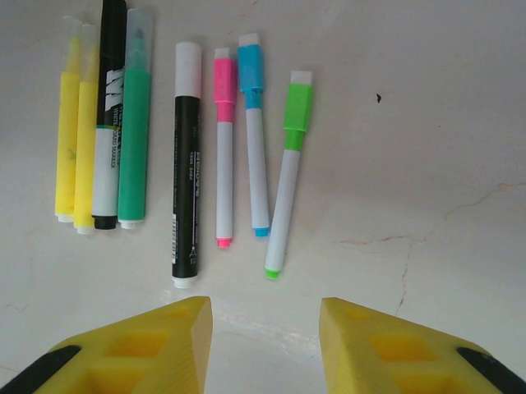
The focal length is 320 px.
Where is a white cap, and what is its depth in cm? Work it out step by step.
Pixel: (186, 51)
Edges: (188, 42), (188, 95)
Size in the image = 95 - 42 = 53 px
Actual size ≈ 3.1 cm
Distance = focal length × actual size / size in the image = 320 × 3.1 / 53 = 18.7 cm
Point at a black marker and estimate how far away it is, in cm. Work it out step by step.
Pixel: (186, 156)
Edges: (184, 287), (188, 42)
Size in the image = √((188 - 184)² + (287 - 42)²) = 245 px
Actual size ≈ 14.4 cm
Distance = focal length × actual size / size in the image = 320 × 14.4 / 245 = 18.8 cm
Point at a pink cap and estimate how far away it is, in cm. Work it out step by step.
Pixel: (225, 70)
Edges: (225, 48), (225, 121)
Size in the image = 121 - 48 = 73 px
Actual size ≈ 4.1 cm
Distance = focal length × actual size / size in the image = 320 × 4.1 / 73 = 18.0 cm
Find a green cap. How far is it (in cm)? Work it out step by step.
Pixel: (300, 88)
Edges: (292, 149), (303, 71)
Size in the image = √((303 - 292)² + (149 - 71)²) = 79 px
Actual size ≈ 4.2 cm
Distance = focal length × actual size / size in the image = 320 × 4.2 / 79 = 17.0 cm
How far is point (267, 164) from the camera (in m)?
0.19
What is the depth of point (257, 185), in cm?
18.2
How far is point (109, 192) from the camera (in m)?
0.20
